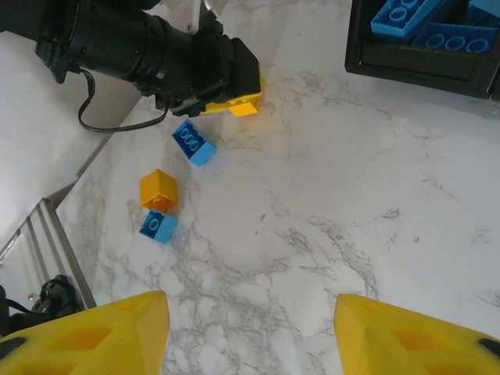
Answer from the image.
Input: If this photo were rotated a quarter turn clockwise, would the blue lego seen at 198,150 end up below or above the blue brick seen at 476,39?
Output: above
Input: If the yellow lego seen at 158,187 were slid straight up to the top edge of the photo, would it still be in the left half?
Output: yes
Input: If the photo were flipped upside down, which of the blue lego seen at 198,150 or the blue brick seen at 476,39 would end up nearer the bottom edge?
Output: the blue brick
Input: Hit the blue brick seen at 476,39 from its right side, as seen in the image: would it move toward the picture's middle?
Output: yes
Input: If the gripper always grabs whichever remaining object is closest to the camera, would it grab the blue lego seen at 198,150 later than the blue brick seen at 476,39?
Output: yes
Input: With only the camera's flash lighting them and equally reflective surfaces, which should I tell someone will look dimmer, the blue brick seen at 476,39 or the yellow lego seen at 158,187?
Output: the yellow lego
